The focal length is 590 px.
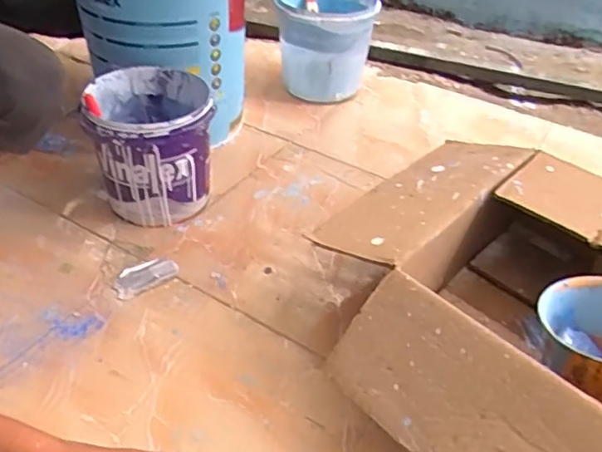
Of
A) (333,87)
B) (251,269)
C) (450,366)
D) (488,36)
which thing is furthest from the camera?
(488,36)

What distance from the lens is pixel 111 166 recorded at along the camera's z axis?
2.881ft

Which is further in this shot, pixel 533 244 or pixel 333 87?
pixel 333 87

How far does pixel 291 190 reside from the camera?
3.389 ft

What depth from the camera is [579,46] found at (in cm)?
151.7

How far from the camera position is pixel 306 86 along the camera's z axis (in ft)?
4.271

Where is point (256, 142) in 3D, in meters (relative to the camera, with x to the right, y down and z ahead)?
(-0.089, -0.170, 1.191)

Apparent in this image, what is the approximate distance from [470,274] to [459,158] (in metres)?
0.175

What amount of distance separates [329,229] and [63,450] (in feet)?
1.493

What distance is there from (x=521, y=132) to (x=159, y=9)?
71.8cm

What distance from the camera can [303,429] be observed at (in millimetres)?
670

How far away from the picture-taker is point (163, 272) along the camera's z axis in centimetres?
85.7

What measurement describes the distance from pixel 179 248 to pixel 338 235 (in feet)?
0.921

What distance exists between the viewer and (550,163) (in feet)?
2.732

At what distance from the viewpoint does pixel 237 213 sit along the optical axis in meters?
0.981

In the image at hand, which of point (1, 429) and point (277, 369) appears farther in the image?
point (277, 369)

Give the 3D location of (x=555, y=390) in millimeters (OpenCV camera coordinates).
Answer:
(237, 153, 544)

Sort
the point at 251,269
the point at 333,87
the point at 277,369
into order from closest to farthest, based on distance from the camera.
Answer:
1. the point at 277,369
2. the point at 251,269
3. the point at 333,87

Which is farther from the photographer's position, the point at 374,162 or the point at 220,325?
the point at 374,162

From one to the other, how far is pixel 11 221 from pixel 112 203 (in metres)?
0.172

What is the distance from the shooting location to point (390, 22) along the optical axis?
1826 mm

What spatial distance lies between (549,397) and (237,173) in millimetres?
760

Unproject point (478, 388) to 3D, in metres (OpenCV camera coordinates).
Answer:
(0.174, 0.159, 0.572)
